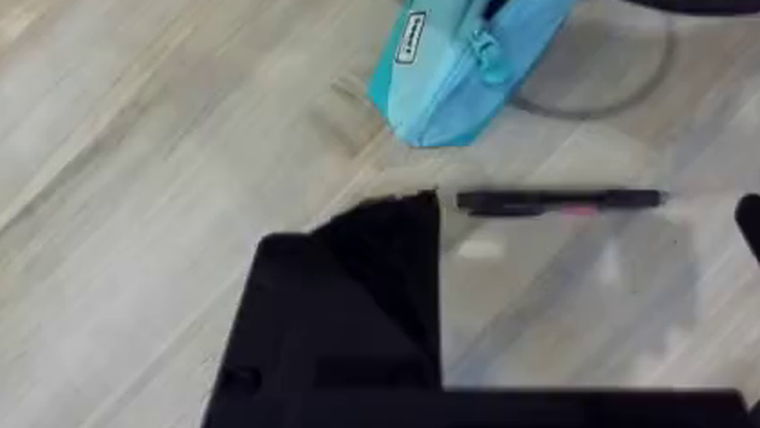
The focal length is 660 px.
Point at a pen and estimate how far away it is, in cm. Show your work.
Pixel: (556, 204)
Edges: (455, 203), (663, 203)
Apparent span = 663 - 455 = 208 px
Real span ≈ 13.0 cm
Distance = focal length · real span / apparent span = 660 · 13.0 / 208 = 41.2 cm
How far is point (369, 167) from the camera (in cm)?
43.2
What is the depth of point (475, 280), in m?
0.420
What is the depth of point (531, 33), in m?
0.366
